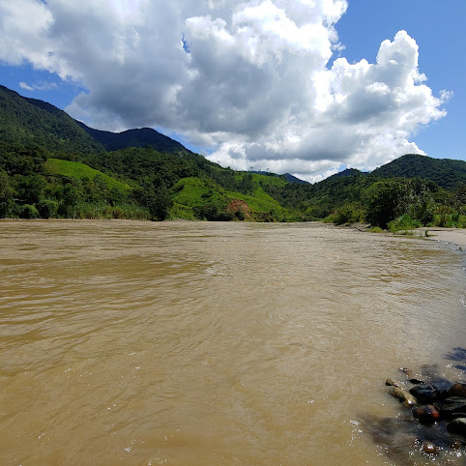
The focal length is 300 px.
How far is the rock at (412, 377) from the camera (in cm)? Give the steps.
Endpoints: (400, 369), (424, 383)
Physical size: about 37.0 cm
Size in the image = sqrt((424 - 400)^2 + (383 - 369)^2) = 28 px
Distance = focal length * physical size / size in the image = 300 * 37.0 / 28 = 396.4 cm
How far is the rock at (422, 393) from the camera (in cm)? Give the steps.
Endpoints: (410, 393), (439, 393)
Physical size: about 34.2 cm
Size in the image = 439 - 410 = 29 px
Distance = focal length * physical size / size in the image = 300 * 34.2 / 29 = 353.8 cm
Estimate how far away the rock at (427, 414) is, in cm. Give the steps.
Endpoints: (412, 414), (439, 414)
Physical size: about 28.4 cm
Size in the image = 439 - 412 = 27 px
Distance = focal length * physical size / size in the image = 300 * 28.4 / 27 = 315.6 cm
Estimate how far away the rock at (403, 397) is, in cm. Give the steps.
Endpoints: (391, 387), (414, 405)
Physical size: about 33.5 cm
Size in the image = sqrt((414 - 391)^2 + (405 - 387)^2) = 29 px
Distance = focal length * physical size / size in the image = 300 * 33.5 / 29 = 346.6 cm
